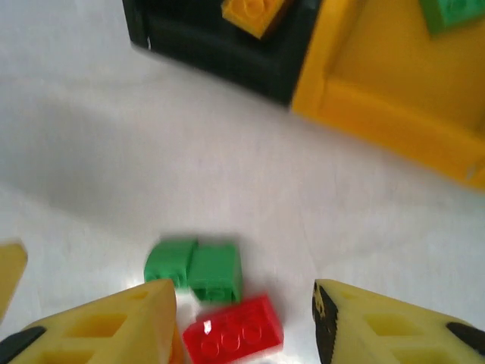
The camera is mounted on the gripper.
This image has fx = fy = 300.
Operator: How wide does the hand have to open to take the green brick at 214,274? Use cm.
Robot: around 3.6 cm
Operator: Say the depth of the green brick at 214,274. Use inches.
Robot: around 7.9 in
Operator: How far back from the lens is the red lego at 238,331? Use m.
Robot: around 0.199 m
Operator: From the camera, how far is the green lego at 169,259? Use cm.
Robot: around 20.7 cm
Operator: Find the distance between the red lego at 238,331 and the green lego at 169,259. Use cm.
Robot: around 6.7 cm
